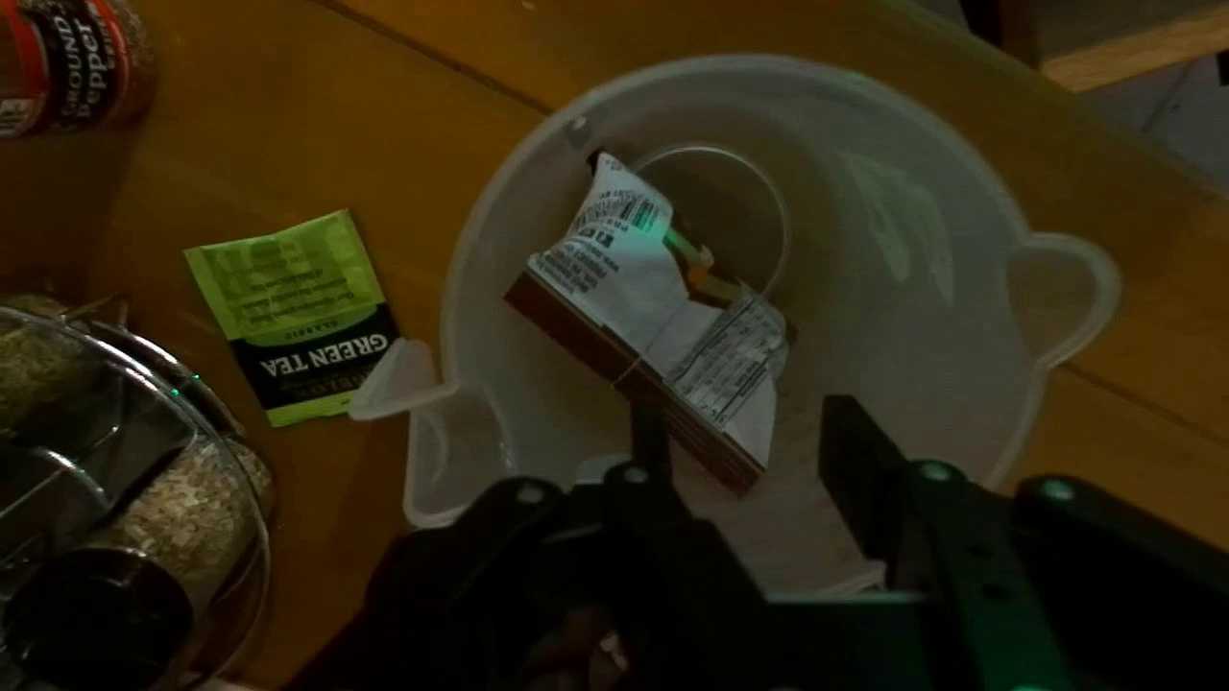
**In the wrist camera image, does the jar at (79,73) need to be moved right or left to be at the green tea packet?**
right

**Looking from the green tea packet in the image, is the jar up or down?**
up

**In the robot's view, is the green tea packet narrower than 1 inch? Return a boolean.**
False

